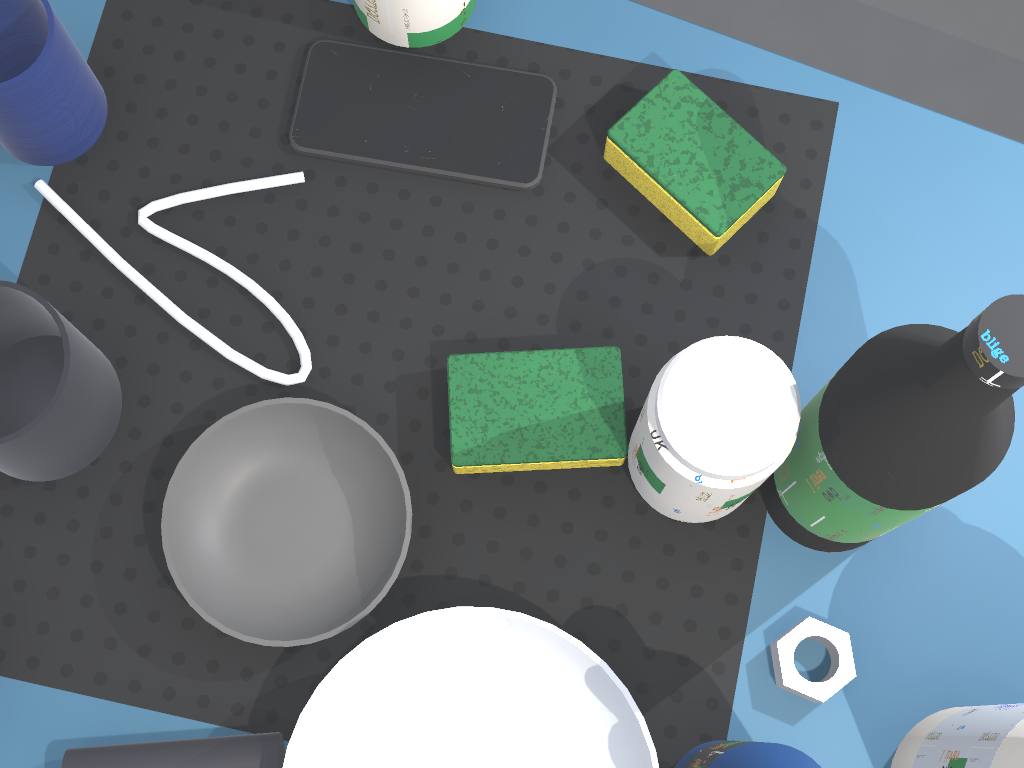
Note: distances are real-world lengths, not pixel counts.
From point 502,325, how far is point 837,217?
0.205m

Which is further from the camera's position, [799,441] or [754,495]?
[754,495]

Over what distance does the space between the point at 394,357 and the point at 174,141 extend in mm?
186

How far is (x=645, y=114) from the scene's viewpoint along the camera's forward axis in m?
0.790

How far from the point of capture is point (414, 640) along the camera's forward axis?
72.0 cm

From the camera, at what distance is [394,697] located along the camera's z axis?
0.735 meters

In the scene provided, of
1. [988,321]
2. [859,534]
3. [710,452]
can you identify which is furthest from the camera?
[859,534]

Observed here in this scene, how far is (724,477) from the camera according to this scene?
0.647 meters

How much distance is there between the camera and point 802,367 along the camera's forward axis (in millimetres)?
794

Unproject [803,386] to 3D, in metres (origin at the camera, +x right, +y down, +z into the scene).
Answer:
(0.164, 0.001, 0.792)

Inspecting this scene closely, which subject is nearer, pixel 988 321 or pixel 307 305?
pixel 988 321

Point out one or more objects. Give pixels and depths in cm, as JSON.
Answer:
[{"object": "sponge", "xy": [693, 161], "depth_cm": 78.4}, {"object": "bottle", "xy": [901, 429], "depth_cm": 56.4}]

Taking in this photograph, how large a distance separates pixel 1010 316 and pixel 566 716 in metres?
0.347

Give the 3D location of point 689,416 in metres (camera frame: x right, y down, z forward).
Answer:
(0.082, 0.015, 0.646)

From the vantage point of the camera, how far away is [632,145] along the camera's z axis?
2.579ft

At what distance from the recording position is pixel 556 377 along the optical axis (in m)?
0.763

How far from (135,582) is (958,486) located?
1.427ft

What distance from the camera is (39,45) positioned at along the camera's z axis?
81.4 centimetres
